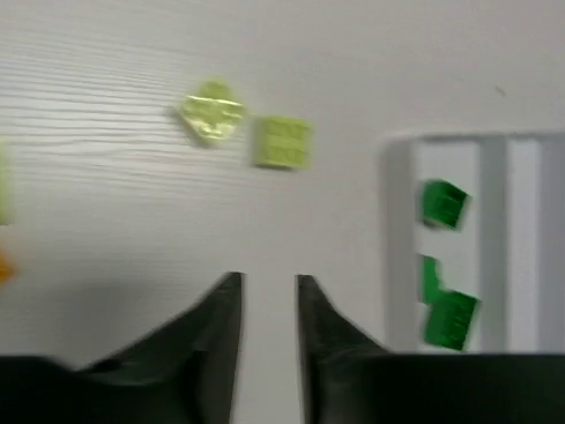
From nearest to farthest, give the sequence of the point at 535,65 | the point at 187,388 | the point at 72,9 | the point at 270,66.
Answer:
the point at 187,388, the point at 72,9, the point at 270,66, the point at 535,65

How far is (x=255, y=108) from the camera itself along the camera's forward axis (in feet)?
1.016

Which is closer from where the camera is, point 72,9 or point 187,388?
point 187,388

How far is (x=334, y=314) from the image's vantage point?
0.345ft

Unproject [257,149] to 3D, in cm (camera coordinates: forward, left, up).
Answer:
(31.1, 1.7, 4.2)

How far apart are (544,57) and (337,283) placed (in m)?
0.296

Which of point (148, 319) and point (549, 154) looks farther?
point (549, 154)

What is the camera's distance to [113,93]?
0.892 feet

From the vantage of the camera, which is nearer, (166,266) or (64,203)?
(64,203)

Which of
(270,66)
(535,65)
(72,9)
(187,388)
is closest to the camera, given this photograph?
(187,388)

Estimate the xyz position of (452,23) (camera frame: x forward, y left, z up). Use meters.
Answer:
(0.377, -0.140, 0.155)

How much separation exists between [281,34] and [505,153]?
0.232 metres

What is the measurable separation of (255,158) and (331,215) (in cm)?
7.2

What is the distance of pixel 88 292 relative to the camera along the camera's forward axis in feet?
0.889

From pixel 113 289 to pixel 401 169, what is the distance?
0.227m

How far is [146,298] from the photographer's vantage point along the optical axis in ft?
0.936

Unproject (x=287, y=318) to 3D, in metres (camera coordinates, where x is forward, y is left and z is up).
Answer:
(0.327, -0.003, -0.077)

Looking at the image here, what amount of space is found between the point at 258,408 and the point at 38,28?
10.97 inches

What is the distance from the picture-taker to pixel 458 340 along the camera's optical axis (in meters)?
0.362

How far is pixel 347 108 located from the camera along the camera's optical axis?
0.339 metres

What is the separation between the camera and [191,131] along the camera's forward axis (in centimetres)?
29.2

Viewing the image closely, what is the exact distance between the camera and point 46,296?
262 millimetres

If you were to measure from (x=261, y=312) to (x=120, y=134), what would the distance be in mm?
150
